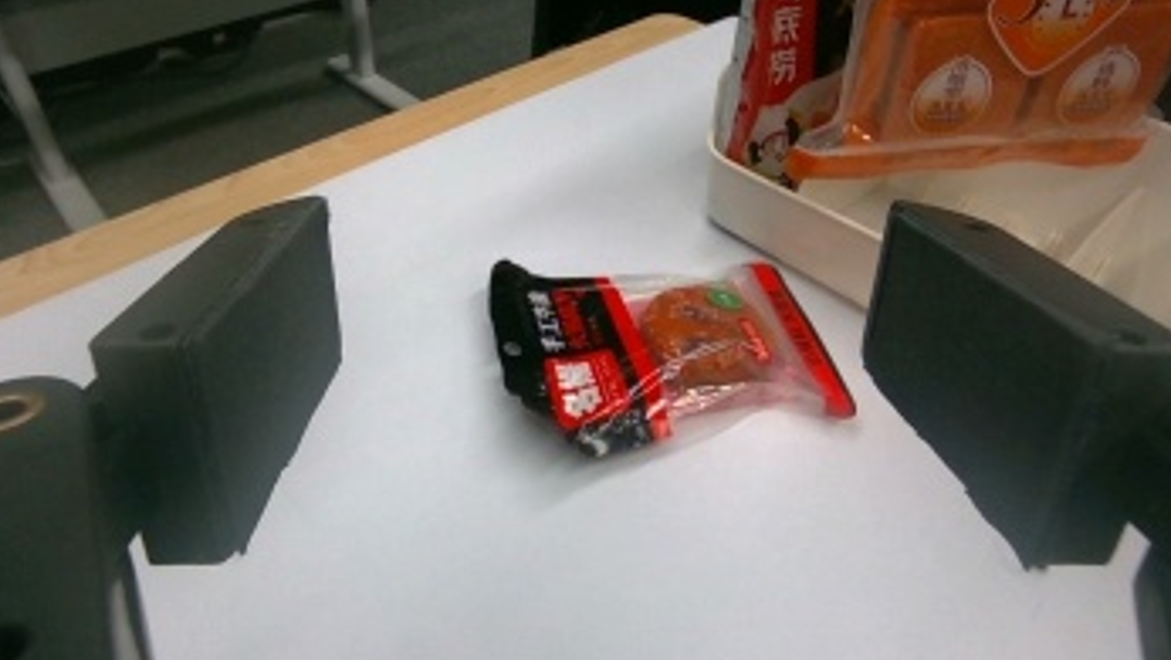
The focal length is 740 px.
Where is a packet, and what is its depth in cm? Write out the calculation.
Location: (654, 357)
Endpoints: (499, 358), (827, 358)
Span in the image = 827 - 499 = 328 px
True span ≈ 14.9 cm
Distance from the camera = focal length · true span / span in the image = 740 · 14.9 / 328 = 33.6 cm
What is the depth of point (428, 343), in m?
0.350
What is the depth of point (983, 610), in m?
0.261
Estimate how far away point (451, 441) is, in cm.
30.7
